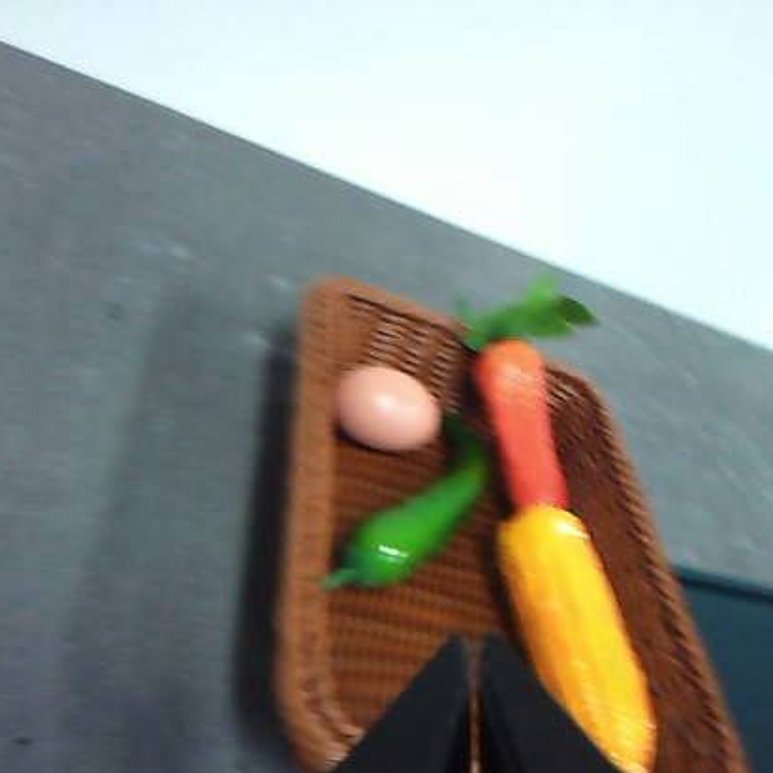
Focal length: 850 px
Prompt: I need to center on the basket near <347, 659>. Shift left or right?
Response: left

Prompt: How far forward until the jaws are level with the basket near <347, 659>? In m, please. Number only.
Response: 0.196

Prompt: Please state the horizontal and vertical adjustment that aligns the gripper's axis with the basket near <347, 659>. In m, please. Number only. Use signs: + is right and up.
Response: [-0.054, -0.133]

